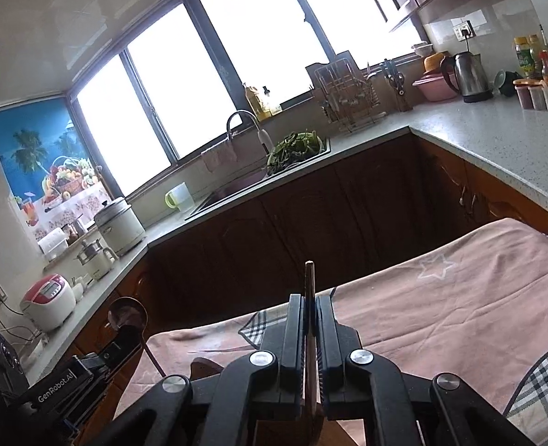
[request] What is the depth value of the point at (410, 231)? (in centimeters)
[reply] 118.8 cm
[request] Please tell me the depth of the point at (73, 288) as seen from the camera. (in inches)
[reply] 46.6 in
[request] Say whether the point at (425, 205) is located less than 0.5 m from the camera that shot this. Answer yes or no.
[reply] No
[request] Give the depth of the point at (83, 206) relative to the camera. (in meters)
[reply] 1.843 m
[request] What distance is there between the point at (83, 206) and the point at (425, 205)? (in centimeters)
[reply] 226.8 cm
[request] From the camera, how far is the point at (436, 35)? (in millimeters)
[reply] 1236 mm
